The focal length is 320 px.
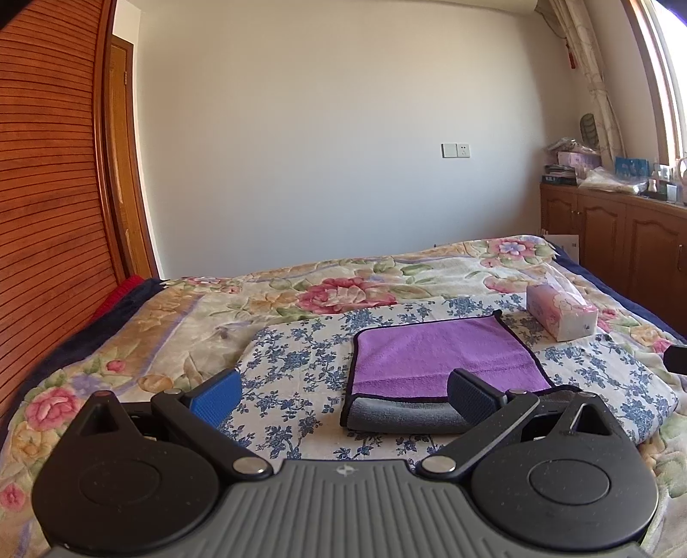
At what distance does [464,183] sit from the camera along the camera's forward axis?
5.667ft

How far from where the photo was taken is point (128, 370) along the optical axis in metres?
0.54

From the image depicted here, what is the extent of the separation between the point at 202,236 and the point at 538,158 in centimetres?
219.5

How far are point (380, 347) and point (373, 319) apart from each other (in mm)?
134

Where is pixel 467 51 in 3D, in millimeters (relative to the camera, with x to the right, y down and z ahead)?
(734, -1502, 1420)

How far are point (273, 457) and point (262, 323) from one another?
0.44 meters

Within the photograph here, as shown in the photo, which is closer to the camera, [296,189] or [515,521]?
[515,521]

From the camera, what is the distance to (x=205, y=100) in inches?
59.62

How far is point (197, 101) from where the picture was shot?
1.51 metres

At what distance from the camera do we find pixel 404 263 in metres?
1.04

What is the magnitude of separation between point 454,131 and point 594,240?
1.00 m

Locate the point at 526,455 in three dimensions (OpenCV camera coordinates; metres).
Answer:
(0.041, 0.036, 0.059)

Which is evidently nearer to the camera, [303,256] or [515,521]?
[515,521]

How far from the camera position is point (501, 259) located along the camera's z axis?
3.253 feet

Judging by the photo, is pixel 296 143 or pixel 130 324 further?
pixel 296 143

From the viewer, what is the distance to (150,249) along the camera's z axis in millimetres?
1749

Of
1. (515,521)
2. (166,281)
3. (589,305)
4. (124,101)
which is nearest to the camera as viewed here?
(515,521)

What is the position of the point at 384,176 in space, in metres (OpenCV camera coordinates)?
(0.211, -0.688, 1.718)

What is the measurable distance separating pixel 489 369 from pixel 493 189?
1660 mm

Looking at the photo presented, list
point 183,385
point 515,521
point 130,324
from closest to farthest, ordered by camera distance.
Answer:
point 515,521
point 183,385
point 130,324

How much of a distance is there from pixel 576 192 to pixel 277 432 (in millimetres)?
1817

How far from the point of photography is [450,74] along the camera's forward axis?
148.7 centimetres

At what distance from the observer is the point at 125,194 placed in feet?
4.90
